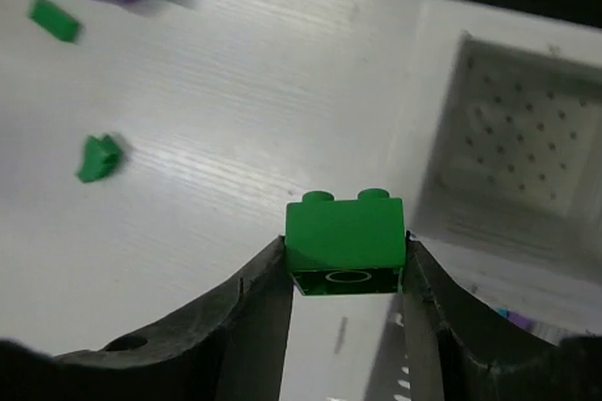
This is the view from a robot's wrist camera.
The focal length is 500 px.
1. Which side of the frame, left or right, would you cut away to lose the green brick at (45, 13) while keeping the green lego at (345, 244)?
A. right
B. left
B.
2. A caption banner slides in from one edge of the photo. From which edge, top or bottom, must it come to cover the green lego at (345, 244) before the green brick at (45, 13)?
A. bottom
B. top
A.
3. Would the green lego at (345, 244) need a longer hook than the green brick at (45, 13) to pull it in to the camera?
A. yes
B. no
B.
4. Which side of the green brick at (45, 13) needs a block so the green lego at (345, 244) can't slide sideways into it, left or right, from the camera's view?
A. right
B. left
A.
